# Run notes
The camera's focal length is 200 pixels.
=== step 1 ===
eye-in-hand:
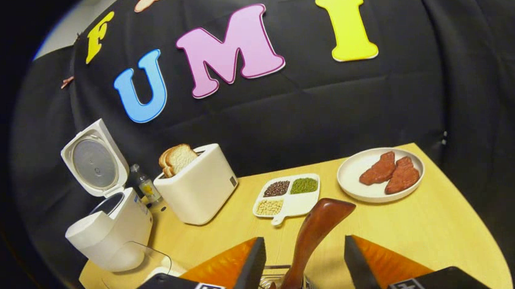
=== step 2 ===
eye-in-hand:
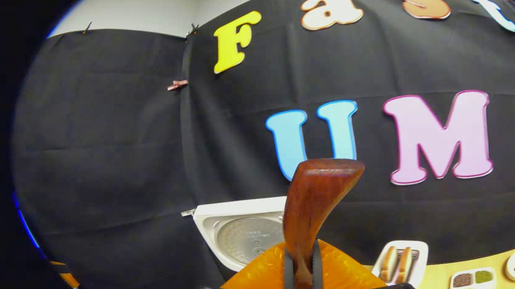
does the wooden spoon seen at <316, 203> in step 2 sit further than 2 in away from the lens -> Yes
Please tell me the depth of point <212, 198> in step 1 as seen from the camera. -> 19.7 in
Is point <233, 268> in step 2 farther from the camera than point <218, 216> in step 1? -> No
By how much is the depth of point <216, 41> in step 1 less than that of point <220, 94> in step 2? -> 9.3 in
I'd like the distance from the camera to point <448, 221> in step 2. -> 14.0 in
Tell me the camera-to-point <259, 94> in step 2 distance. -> 29.5 in
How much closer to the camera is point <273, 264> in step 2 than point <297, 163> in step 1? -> 24.0 in
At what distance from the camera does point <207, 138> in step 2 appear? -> 34.3 in
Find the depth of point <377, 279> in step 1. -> 2.5 in
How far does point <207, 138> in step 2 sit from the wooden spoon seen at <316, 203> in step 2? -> 32.6 in
